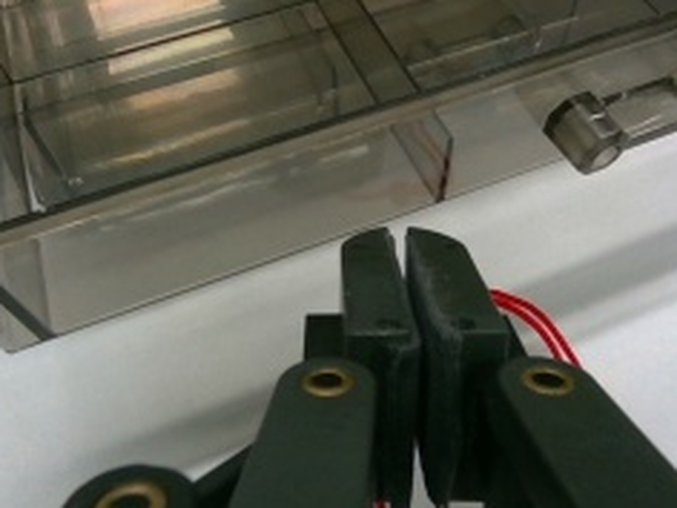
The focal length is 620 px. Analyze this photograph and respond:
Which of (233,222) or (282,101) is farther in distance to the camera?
(282,101)

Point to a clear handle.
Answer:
(644, 116)

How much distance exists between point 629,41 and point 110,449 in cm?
12.3

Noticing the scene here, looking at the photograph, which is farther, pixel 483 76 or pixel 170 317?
pixel 170 317

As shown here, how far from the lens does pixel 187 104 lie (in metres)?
0.17

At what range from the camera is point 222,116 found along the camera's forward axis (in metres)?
0.17

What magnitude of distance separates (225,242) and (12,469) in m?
0.07

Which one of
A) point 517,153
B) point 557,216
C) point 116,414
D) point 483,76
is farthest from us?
point 557,216

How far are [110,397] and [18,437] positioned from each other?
0.064 ft

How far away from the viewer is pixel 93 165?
0.530ft

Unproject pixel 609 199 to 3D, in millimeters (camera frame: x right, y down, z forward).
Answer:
(69, -14, 158)

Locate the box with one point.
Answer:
[314,53]

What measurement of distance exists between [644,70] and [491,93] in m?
0.03

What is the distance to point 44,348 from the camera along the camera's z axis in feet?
0.47

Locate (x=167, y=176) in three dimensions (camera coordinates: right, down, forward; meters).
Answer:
(-0.022, -0.010, 0.081)

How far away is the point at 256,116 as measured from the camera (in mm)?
172

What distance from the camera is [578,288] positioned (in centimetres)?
14.4

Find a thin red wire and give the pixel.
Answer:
(526, 317)

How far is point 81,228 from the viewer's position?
0.08m

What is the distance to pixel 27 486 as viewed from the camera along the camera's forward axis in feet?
0.41
